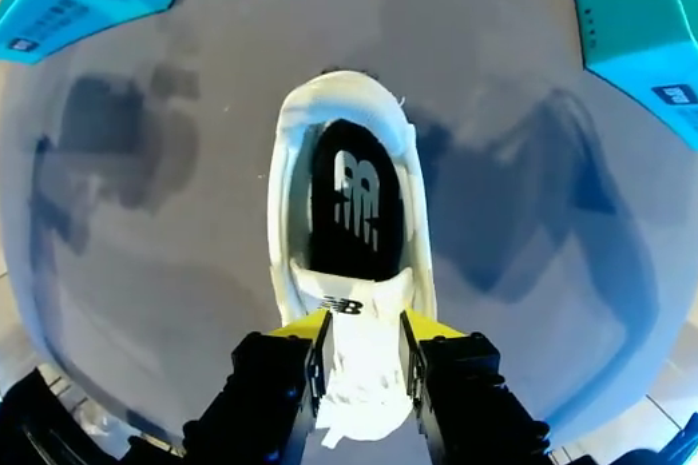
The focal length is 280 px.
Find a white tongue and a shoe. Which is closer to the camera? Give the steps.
White tongue: at (320, 285), depth ≈ 12.4 cm
Shoe: at (346, 199), depth ≈ 16.9 cm
Depths: 12.4 < 16.9
Closer: white tongue
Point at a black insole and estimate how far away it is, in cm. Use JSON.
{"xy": [359, 231], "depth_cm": 17.1}
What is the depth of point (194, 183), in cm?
19.8
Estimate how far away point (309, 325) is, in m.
0.095
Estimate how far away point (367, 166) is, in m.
0.160
